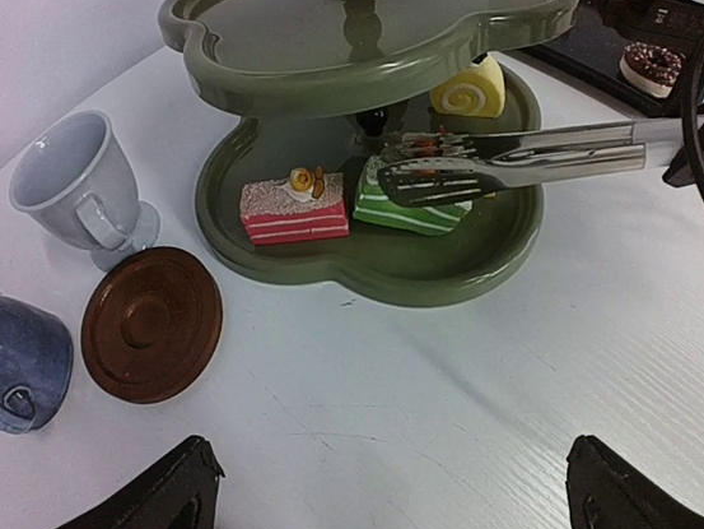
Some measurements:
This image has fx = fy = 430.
Input: From the camera's perspective, if the gripper moves sideways to knock the pink layered slice at (275, 218) aside, is the gripper side farthest from the pink layered slice at (275, 218) its right or left?
A. right
B. left
Output: A
Input: A rangefinder aimed at the dark-blue cup accidentally measured the yellow slice at (476, 91) instead. Is the resulting reading for the dark-blue cup too low or too high?
A. too high
B. too low
Output: A
Input: If the arm is centered on the dark-blue cup and needs to be centered on the yellow slice at (476, 91), does it move right or left in the camera view?
A. right
B. left
Output: A
Input: If the dark-blue cup slid into the yellow slice at (476, 91), which way would the yellow slice at (476, 91) get knocked from the camera's view, right or left?
A. right
B. left
Output: A
